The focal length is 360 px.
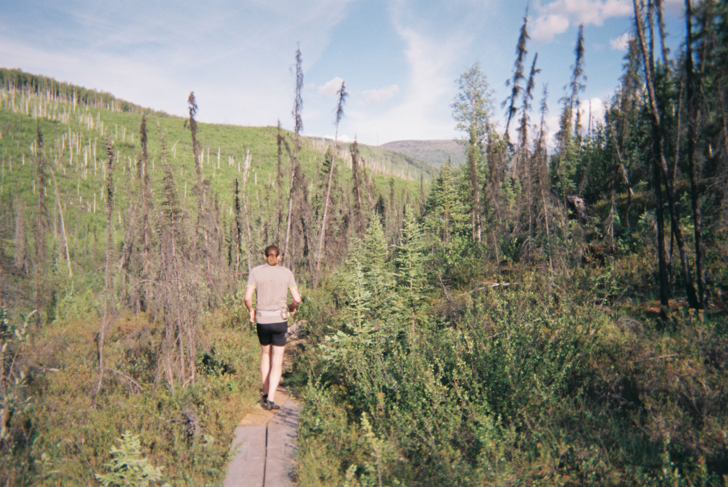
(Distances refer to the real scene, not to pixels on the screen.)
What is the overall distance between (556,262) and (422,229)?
4458mm

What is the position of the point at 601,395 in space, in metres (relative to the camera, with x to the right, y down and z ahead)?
(2.61, 1.67, 4.02)

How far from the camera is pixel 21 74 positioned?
72.2 meters

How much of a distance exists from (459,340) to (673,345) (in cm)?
250

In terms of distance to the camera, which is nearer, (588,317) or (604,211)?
(588,317)

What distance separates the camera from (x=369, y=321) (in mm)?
5660

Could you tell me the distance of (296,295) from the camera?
520cm

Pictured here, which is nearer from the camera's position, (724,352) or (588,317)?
(724,352)

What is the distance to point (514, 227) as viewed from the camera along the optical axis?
1548 centimetres

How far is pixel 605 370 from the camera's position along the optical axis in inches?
168

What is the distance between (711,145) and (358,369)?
12.0m

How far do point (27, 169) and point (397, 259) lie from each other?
52047 mm

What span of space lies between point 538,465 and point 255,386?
4.13 meters

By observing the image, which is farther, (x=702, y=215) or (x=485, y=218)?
(x=485, y=218)

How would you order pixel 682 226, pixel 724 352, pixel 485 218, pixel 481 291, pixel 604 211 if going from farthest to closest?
pixel 485 218 → pixel 604 211 → pixel 682 226 → pixel 481 291 → pixel 724 352

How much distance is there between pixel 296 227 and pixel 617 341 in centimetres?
1741

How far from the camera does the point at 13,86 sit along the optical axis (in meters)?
67.8

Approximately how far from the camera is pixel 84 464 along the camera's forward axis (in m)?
4.09

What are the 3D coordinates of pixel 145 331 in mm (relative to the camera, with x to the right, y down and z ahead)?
(-3777, 1514, 6316)

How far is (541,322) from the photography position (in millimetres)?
4836

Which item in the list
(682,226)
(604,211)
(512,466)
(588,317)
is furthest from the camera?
(604,211)

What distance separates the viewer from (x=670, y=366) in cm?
392

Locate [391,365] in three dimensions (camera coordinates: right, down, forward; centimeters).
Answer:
(35, 155, 463)
